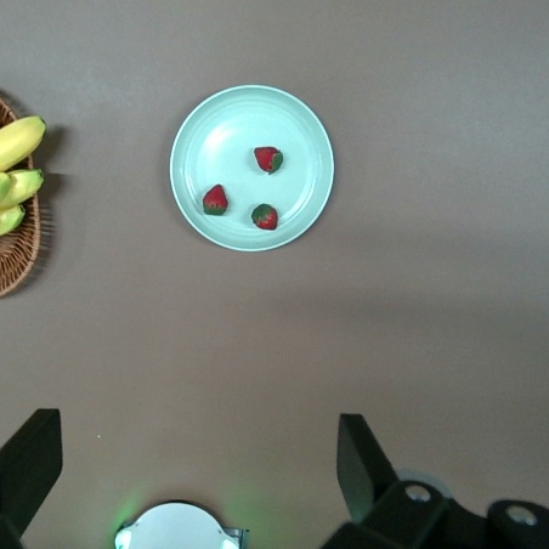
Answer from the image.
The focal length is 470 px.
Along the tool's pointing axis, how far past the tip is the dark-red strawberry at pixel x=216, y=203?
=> About 41.9 centimetres, forward only.
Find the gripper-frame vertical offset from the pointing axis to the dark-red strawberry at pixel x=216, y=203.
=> It's 9.8 centimetres up.
